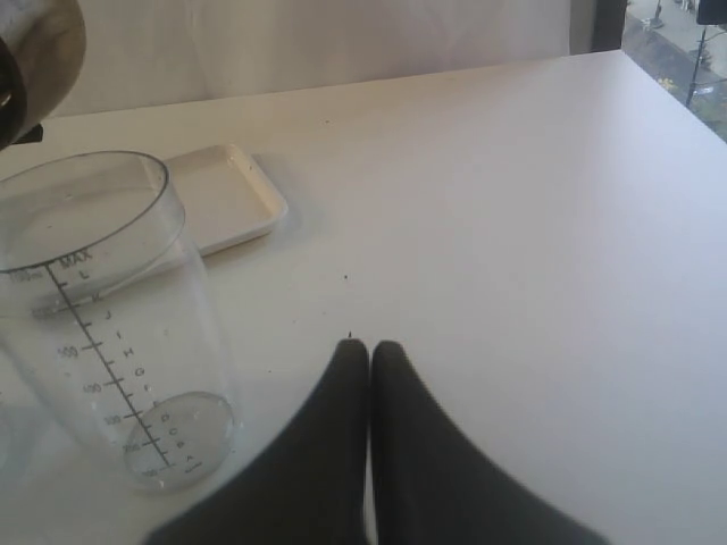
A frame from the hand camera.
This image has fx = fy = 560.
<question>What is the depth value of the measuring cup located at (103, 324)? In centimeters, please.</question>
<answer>20.8 centimeters</answer>
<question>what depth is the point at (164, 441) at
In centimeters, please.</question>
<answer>25.8 centimeters</answer>
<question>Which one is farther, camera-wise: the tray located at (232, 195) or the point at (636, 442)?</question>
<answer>The tray located at (232, 195)</answer>
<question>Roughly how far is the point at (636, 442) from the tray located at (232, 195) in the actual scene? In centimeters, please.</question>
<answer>38.3 centimeters</answer>
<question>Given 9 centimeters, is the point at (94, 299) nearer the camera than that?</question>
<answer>No</answer>
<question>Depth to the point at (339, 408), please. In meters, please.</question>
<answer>0.087 meters</answer>
